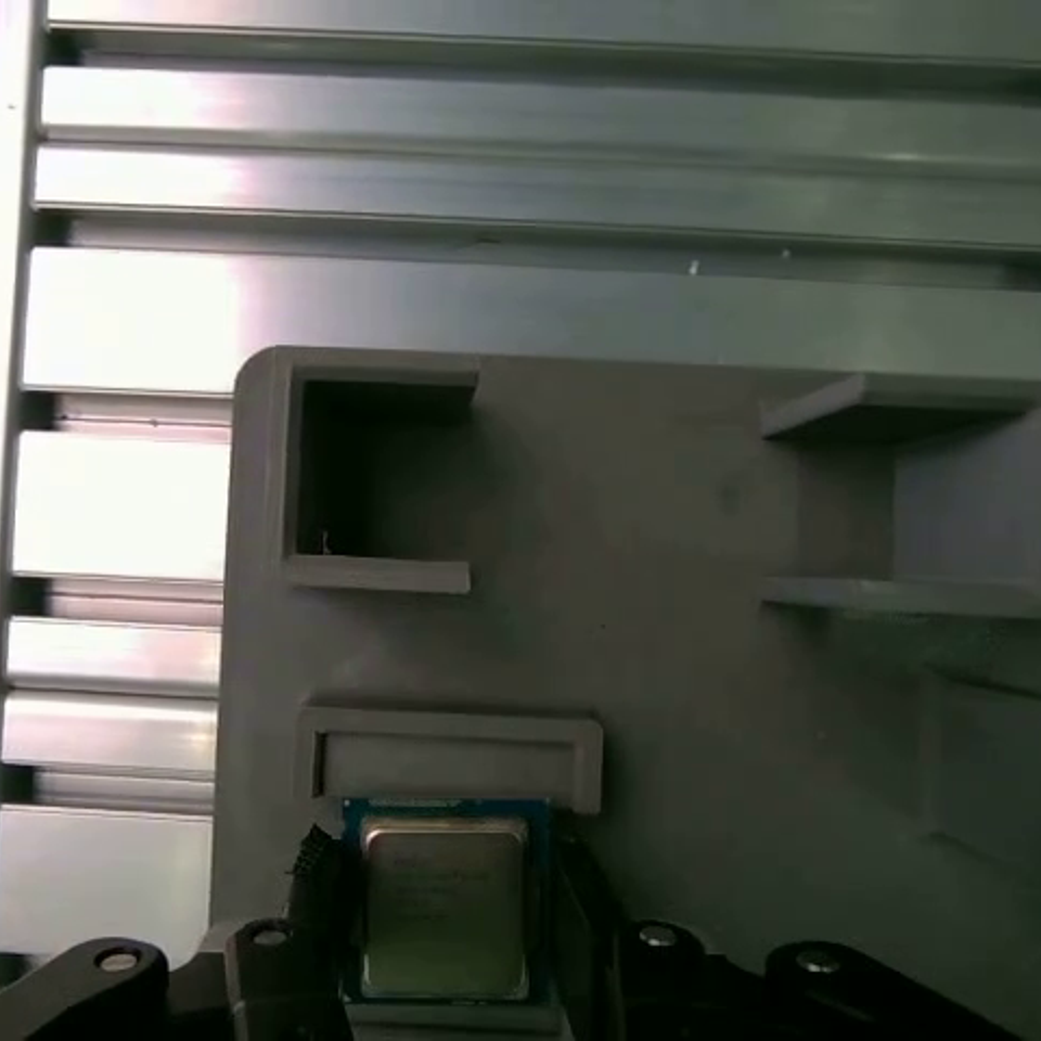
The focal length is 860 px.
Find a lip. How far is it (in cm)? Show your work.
Location: (454, 751)
Endpoints: (296, 751), (602, 765)
Apparent size = √((602 - 296)² + (765 - 751)²) = 306 px
Actual size ≈ 5.8 cm
Distance from the camera = focal length × actual size / apparent size = 860 × 5.8 / 306 = 16.3 cm
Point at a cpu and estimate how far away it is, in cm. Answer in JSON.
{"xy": [445, 905], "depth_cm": 14.5}
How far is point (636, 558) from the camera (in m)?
0.173
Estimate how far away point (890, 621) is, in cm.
17.2
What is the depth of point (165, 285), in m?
0.184
